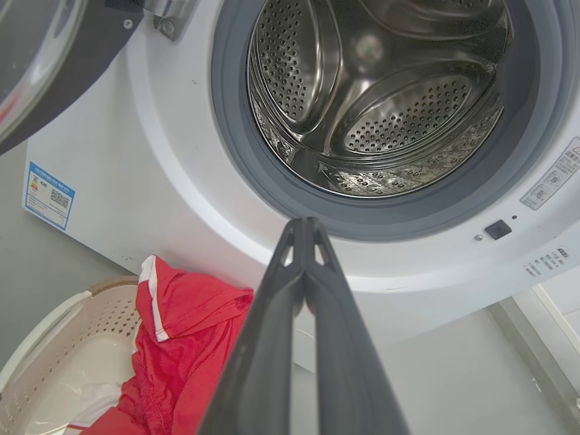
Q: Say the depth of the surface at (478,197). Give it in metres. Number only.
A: 0.320
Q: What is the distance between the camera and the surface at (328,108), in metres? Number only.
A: 0.680
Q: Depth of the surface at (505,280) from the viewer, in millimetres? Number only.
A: 359
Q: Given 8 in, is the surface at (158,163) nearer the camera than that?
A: No
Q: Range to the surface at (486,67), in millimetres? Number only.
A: 559
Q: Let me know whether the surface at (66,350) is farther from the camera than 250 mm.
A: Yes
